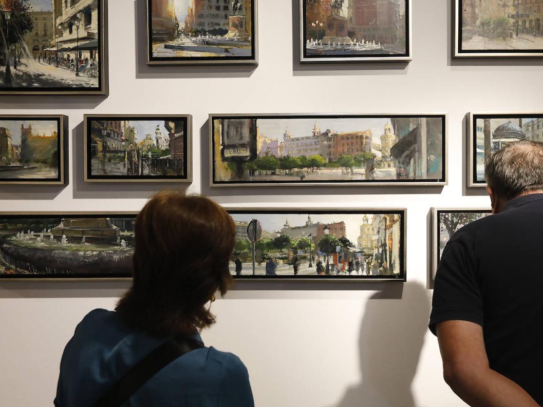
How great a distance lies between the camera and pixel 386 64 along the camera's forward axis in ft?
5.70

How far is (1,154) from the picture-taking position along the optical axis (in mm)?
1785

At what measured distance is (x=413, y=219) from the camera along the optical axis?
69.0 inches

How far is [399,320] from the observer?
1.76 m

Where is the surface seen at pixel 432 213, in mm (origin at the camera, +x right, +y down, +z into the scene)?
(632, 38, 1725)

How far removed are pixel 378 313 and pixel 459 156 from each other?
702 mm

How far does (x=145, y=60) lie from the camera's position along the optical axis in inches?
69.8

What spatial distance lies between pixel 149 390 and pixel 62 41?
4.84 feet

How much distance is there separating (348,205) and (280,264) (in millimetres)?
355

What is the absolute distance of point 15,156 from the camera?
1.78 metres

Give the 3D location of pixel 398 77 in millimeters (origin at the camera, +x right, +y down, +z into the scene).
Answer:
(503, -501, 1742)

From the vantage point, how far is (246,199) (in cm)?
177

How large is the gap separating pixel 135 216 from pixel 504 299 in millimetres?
1330

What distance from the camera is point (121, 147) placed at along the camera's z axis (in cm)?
176

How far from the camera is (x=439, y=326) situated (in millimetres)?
1157

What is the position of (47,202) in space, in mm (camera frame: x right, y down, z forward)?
(-892, -5, 1807)

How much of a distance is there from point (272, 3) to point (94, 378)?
4.84 ft

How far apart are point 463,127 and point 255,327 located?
1.15 meters
